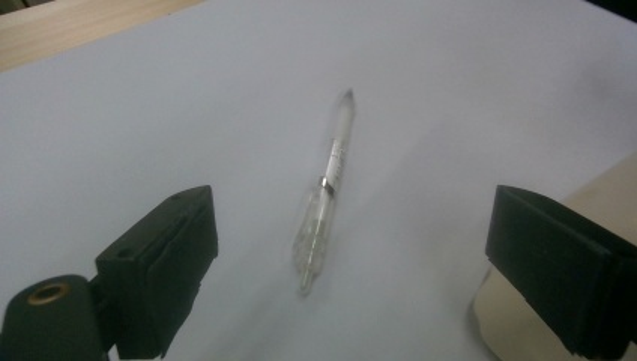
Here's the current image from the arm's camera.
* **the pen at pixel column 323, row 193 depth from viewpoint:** 0.19 meters
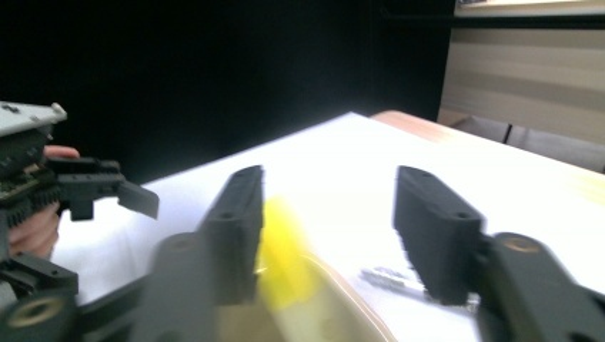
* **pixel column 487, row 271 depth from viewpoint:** 0.06 meters
